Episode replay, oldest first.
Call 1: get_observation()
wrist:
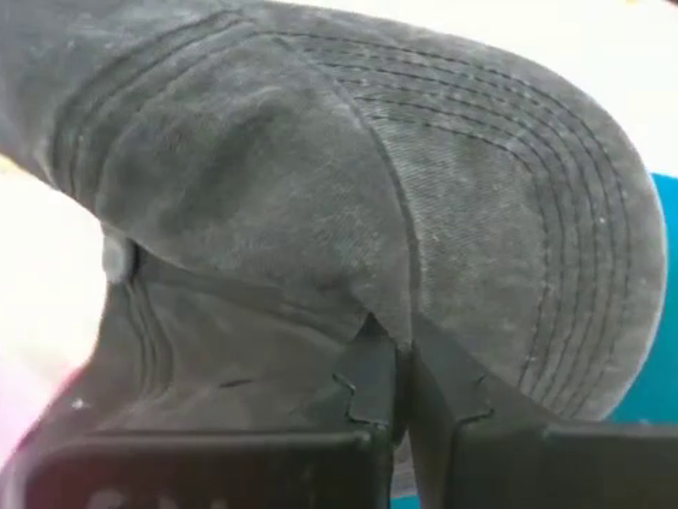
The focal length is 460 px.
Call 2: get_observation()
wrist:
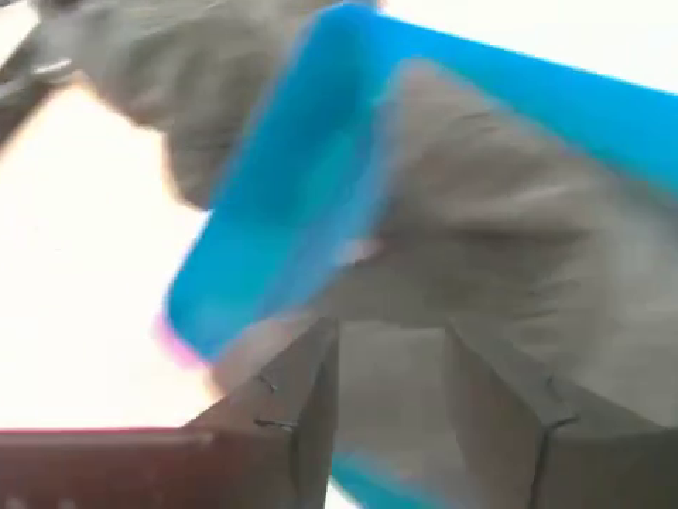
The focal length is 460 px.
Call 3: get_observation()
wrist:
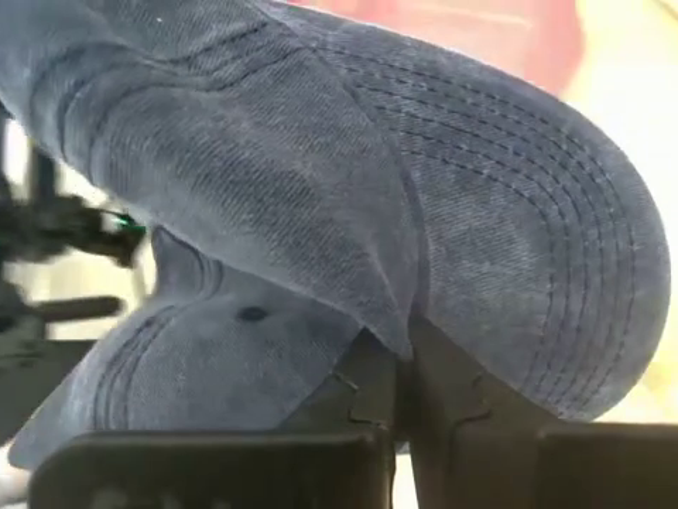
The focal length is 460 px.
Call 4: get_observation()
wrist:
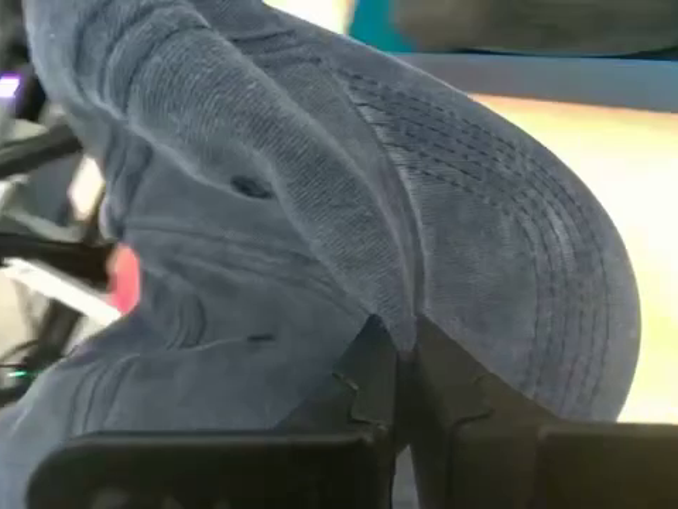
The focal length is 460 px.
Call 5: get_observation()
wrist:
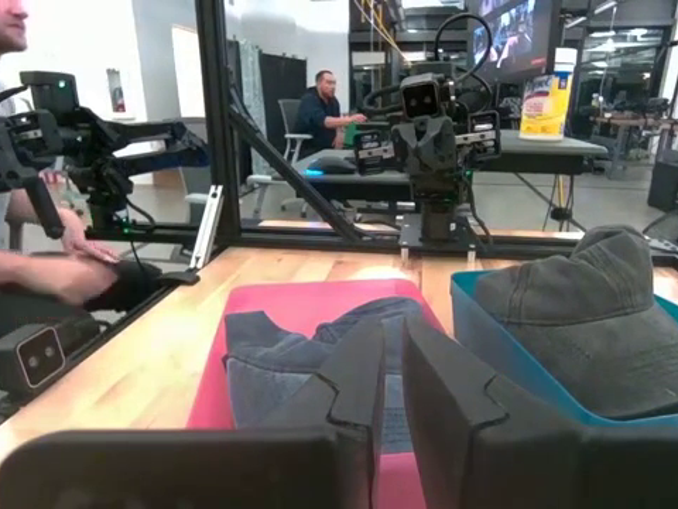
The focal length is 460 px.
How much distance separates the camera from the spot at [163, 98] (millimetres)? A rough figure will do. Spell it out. Five thousand fifty-five millimetres
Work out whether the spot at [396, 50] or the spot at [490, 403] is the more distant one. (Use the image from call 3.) The spot at [396, 50]
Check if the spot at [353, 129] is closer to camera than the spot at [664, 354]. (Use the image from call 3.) Yes
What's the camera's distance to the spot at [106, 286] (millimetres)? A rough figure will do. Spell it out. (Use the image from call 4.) Five hundred eighty-two millimetres
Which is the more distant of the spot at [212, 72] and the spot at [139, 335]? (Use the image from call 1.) The spot at [139, 335]
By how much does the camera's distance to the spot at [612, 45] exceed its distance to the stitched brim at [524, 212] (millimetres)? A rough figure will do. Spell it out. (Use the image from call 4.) One hundred fifteen millimetres
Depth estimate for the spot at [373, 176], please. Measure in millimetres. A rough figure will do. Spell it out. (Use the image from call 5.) One thousand one hundred three millimetres
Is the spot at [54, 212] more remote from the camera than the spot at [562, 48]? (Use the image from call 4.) Yes
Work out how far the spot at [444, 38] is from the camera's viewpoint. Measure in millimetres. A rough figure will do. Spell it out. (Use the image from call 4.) Two hundred fifty millimetres
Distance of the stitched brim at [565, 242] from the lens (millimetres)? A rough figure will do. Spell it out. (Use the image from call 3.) One hundred seven millimetres
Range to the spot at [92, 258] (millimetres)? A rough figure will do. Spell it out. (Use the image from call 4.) Five hundred eighty-one millimetres
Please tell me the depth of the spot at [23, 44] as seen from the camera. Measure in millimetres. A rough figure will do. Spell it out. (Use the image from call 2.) Four hundred fifty-five millimetres
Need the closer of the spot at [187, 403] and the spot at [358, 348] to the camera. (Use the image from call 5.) The spot at [358, 348]
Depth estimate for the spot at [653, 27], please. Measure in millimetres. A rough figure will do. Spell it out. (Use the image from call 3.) Two hundred forty-seven millimetres
